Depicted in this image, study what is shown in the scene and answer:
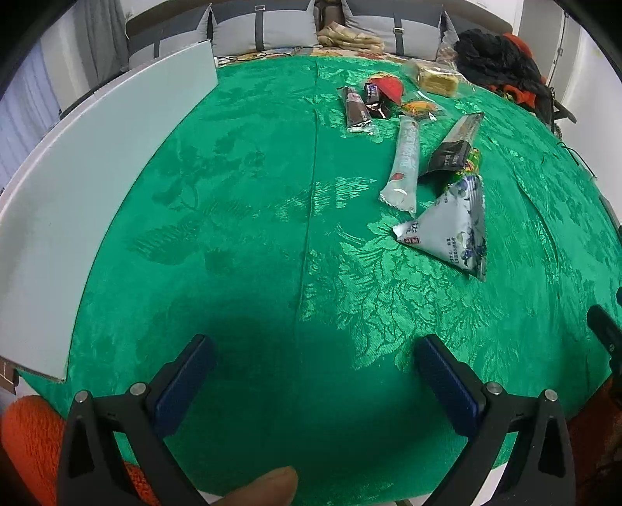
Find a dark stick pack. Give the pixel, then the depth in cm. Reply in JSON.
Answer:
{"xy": [455, 144], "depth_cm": 16.0}

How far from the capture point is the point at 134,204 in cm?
16.6

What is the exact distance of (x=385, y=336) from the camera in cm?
11.3

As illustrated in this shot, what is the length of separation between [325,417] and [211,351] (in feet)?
0.207

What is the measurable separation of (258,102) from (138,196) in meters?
0.192

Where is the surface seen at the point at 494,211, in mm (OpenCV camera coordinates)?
(154, -47, 158)

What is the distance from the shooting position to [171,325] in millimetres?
116

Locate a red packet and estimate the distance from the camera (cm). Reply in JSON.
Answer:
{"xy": [388, 87], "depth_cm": 20.8}

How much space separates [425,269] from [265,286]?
0.303ft

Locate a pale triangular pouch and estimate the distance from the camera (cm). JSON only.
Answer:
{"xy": [452, 229], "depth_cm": 11.6}

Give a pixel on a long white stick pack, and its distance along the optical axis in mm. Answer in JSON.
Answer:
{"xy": [404, 164], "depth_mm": 154}

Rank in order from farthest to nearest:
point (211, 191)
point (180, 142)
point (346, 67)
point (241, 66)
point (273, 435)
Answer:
1. point (241, 66)
2. point (346, 67)
3. point (180, 142)
4. point (211, 191)
5. point (273, 435)

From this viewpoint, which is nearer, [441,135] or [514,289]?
[514,289]

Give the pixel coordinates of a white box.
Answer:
[84,175]

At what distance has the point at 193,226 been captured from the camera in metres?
0.150

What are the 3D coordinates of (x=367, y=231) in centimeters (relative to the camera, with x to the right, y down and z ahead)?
(3.4, -2.3, 14.6)

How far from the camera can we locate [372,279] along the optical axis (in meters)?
0.129

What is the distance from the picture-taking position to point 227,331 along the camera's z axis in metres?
0.116

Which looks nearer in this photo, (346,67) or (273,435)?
(273,435)

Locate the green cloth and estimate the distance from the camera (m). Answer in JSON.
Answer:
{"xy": [240, 242], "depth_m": 0.143}

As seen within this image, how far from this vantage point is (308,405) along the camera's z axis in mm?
98

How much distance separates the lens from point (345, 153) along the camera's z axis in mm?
186

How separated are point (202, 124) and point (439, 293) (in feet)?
0.981
